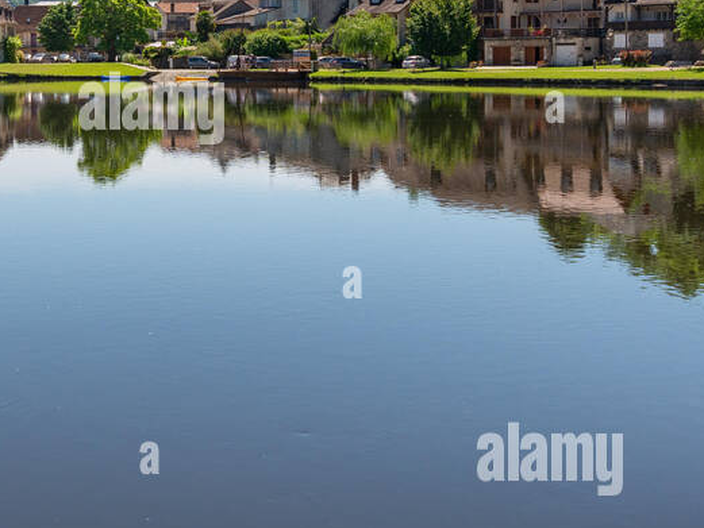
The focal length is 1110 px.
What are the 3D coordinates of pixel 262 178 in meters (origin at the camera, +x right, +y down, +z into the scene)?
(-3.05, -2.90, 37.86)

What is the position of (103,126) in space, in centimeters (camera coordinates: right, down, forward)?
(-1372, -761, 6000)

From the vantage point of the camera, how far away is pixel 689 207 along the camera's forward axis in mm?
31952

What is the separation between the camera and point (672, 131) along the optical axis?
53.9 metres

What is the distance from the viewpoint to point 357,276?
2274 cm

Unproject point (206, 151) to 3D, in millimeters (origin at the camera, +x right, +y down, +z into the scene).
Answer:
(-6135, -4722, 46392)

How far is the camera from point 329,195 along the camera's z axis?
111ft

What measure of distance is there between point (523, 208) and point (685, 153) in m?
15.3

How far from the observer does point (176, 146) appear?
160 ft

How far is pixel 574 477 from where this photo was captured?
1306cm

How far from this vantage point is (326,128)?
57124 millimetres

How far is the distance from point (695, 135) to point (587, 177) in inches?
617

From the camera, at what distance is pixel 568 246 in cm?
2646

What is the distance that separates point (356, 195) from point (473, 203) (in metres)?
3.57

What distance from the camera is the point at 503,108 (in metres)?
71.1
